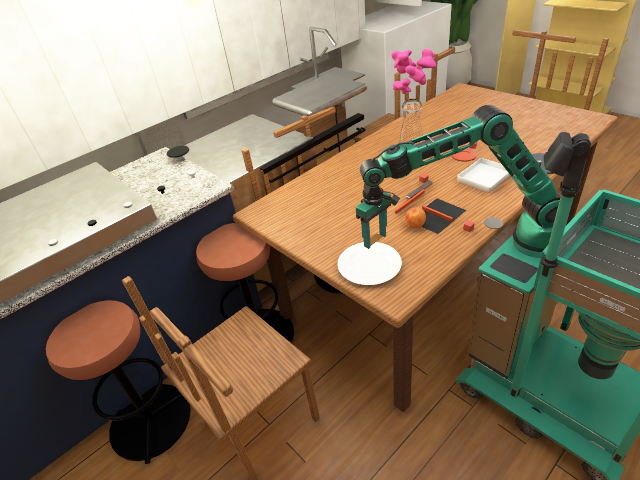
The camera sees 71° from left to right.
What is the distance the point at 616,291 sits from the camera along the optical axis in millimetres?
1327

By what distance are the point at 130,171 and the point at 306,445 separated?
164.0 cm

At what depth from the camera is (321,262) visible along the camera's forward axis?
6.177 feet

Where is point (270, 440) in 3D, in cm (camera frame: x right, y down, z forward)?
(-23.2, 94.0, 210.0)

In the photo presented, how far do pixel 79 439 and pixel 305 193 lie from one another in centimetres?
164.0

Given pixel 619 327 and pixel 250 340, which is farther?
pixel 250 340

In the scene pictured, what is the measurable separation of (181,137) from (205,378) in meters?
2.694

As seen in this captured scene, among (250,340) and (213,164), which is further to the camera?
(213,164)

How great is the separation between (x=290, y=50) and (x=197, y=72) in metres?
0.758

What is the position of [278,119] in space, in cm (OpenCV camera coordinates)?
(-41.5, -120.5, 448.1)

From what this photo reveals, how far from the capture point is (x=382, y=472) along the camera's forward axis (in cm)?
193.4

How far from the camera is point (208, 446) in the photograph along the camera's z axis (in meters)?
2.111

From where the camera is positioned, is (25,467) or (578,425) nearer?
(578,425)

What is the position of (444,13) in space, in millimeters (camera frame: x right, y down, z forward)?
(1074, -1953, 3863)

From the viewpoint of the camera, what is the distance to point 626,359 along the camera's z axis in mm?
2218

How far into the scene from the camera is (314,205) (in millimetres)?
2211

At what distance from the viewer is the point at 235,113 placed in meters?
4.104

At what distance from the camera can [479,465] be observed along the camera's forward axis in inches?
75.30

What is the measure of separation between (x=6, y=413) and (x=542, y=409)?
2255 mm

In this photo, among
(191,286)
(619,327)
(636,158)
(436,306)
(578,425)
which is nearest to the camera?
(619,327)

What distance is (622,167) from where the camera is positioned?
3478 millimetres

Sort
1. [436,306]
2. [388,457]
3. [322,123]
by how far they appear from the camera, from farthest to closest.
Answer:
[322,123]
[436,306]
[388,457]

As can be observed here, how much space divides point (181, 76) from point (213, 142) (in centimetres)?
49.1
